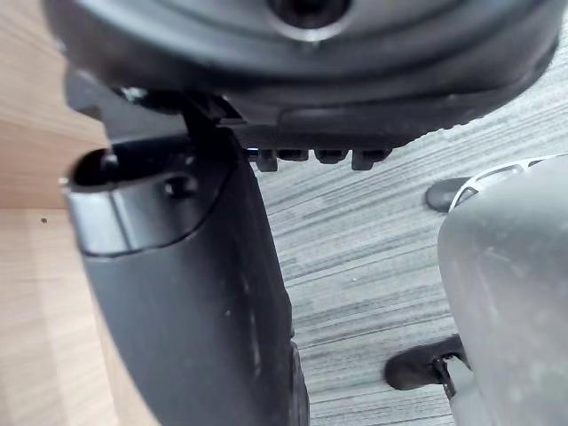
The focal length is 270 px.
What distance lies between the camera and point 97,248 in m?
0.041

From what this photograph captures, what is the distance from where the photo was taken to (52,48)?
322 millimetres

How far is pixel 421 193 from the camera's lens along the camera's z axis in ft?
1.852

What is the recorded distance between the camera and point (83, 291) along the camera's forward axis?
2.249 feet

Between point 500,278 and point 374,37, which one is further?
point 500,278

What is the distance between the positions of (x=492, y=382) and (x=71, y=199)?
16.8 centimetres

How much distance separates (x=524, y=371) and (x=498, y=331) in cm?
1.7

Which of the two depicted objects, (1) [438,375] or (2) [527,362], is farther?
(1) [438,375]

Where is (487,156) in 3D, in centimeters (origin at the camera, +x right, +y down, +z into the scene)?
(38.9, -11.9, 52.3)

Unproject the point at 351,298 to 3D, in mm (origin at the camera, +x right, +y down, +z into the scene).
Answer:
(143, 184, 608)

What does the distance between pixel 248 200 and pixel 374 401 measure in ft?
2.269

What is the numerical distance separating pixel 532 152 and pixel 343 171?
1.166 ft

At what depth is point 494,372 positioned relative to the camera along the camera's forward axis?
11.8cm

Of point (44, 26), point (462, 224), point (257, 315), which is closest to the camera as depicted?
point (257, 315)

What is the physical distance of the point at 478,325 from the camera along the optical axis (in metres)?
0.127

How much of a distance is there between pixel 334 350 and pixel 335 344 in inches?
0.49

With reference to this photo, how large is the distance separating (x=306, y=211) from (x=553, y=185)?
0.540m

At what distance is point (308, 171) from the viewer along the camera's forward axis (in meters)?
0.655

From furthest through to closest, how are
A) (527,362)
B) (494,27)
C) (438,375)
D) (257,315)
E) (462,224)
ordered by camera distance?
(438,375) → (462,224) → (527,362) → (257,315) → (494,27)

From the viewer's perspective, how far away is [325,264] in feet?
2.075

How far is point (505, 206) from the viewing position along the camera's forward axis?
127 mm

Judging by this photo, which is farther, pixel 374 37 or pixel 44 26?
pixel 44 26

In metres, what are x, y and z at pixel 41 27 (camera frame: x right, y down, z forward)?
(-0.283, -0.217, 0.295)
